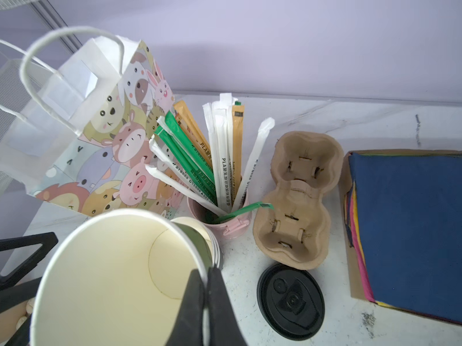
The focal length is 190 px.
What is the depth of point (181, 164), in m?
0.29
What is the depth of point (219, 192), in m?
0.32
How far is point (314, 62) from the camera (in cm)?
40.9
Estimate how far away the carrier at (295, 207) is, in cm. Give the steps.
Real span ≈ 21.5 cm
Edges: (286, 265), (308, 132)
Span in pixels = √((308 - 286)² + (265 - 132)²) = 135 px
Depth = focal length × real span / span in pixels = 190 × 21.5 / 135 = 30.3 cm
